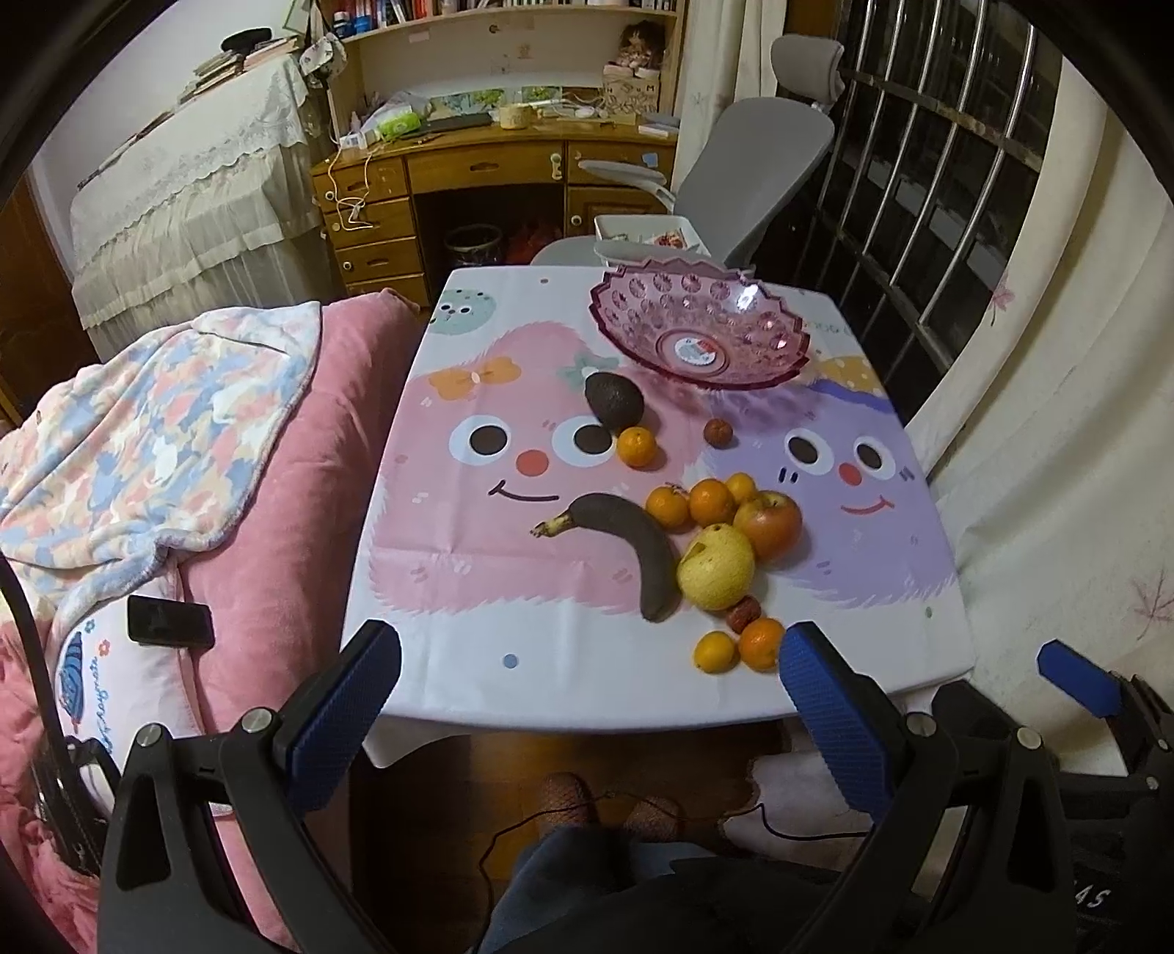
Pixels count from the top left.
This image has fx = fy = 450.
If this photo were rotated 360 degrees, which side would the red apple be on, left or right?
A) right
B) left
A
Tearing strips off a print of this image starting at its top, which of the avocado or the yellow pear is torn away first?
A) the avocado
B) the yellow pear
A
To push the red apple off the nearer of the photo's left and right edges, which side of it do I poke, left or right?
A) right
B) left
B
